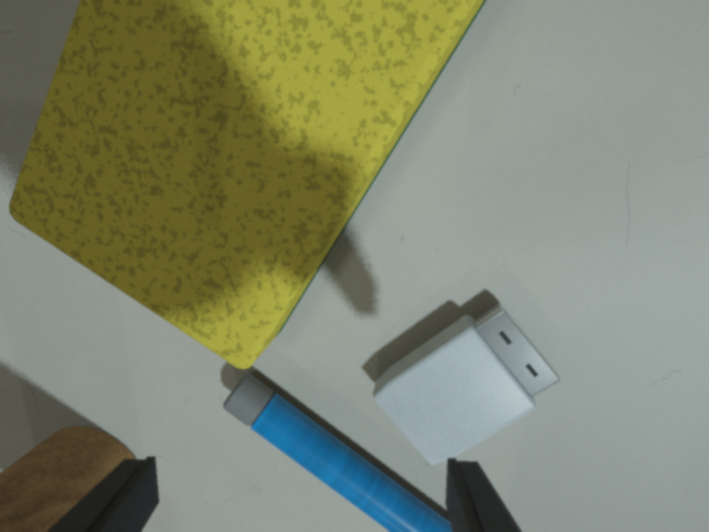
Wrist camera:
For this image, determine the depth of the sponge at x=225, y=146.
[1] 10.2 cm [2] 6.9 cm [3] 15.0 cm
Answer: [1] 10.2 cm
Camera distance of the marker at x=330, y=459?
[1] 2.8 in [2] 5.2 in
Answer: [2] 5.2 in
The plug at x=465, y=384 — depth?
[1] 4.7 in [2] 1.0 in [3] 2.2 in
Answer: [1] 4.7 in
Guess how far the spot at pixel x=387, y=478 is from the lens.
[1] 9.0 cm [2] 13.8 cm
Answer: [2] 13.8 cm
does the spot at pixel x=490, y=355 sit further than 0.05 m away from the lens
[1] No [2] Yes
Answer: [2] Yes
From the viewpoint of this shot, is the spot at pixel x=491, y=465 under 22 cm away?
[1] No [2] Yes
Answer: [2] Yes
